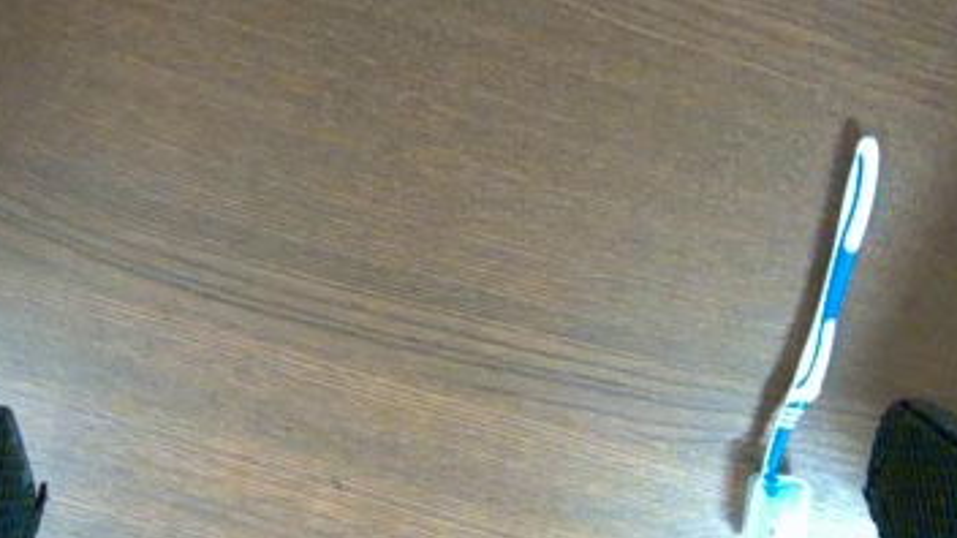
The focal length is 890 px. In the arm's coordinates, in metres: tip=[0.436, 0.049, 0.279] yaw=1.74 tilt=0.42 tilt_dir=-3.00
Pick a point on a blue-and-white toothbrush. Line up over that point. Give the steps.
Blue-and-white toothbrush: at (776, 523)
Going straight down, the gripper lands at: (450, 193)
Gap right in the image: about 0.147 m
Gap up in the image: about -0.145 m
Image right, in the arm's axes = (cos(yaw), sin(yaw)) = (cos(1.74), sin(1.74)) = (-0.168, 0.986)
Image up, in the arm's axes = (-sin(yaw), cos(yaw)) = (-0.986, -0.168)
Move = gap right * image right + gap up * image up = 0.147 * (-0.168, 0.986) + (-0.145) * (-0.986, -0.168) = (0.118, 0.169) m
New position = tip + move = (0.436, 0.049) + (0.118, 0.169) = (0.554, 0.218) m
Distance to move = sqrt(0.118^2 + 0.169^2) = 0.206 m
Lined up already (within 0.02 m)? 0.206 >= 0.02, so no
